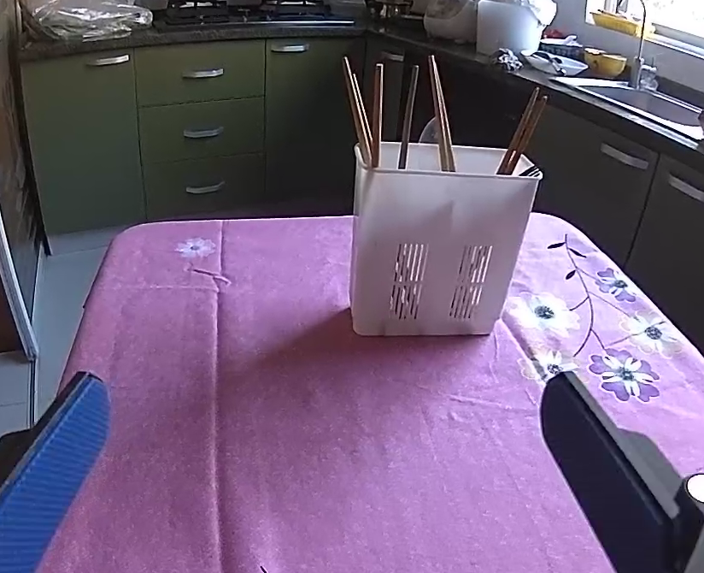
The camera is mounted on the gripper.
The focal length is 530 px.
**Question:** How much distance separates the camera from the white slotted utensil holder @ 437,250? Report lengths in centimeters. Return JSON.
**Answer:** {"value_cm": 41.4}

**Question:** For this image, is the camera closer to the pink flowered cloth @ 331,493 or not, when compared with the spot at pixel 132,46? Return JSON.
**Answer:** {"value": true}

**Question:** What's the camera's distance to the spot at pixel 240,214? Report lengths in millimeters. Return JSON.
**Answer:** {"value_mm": 2068}

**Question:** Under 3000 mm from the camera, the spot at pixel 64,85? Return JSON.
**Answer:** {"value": true}

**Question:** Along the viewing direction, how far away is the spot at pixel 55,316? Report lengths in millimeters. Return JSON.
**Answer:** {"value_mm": 1507}

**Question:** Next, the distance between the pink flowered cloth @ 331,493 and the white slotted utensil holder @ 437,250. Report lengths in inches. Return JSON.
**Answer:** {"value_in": 8.0}

